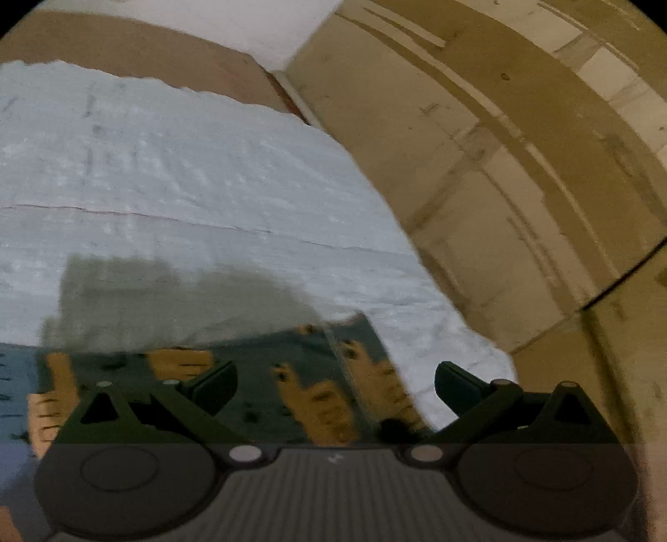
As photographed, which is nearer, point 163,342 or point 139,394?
point 139,394

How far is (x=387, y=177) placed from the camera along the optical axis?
29.63 inches

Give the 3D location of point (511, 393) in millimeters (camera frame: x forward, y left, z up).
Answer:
(82, -55, -33)

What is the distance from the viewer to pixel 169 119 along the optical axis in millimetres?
296

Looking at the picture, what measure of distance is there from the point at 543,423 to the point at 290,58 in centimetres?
142.5

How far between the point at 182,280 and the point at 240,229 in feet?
0.310

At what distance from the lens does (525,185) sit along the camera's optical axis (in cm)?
52.4

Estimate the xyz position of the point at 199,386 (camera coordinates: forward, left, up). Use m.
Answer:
(0.094, 0.046, -0.033)

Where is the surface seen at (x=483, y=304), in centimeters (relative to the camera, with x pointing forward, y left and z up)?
(59.2, -30.3, -3.3)

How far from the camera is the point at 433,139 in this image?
0.660 metres

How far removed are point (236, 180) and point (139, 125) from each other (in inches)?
5.46

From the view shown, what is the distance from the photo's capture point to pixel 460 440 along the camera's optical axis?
0.065 metres

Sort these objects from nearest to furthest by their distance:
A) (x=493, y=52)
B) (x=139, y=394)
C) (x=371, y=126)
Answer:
1. (x=139, y=394)
2. (x=493, y=52)
3. (x=371, y=126)

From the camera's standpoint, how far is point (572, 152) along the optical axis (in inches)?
17.51

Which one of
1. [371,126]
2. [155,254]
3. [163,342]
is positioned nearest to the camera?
[163,342]

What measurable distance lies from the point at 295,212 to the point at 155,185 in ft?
0.567

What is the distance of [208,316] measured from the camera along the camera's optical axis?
0.214 meters

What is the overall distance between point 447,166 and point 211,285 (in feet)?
1.995

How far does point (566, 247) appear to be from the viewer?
47.3cm

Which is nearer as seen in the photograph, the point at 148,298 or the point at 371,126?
the point at 148,298

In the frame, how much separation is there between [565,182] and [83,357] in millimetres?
730

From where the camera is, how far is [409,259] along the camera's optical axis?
1.618ft

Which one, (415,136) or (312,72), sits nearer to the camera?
(415,136)
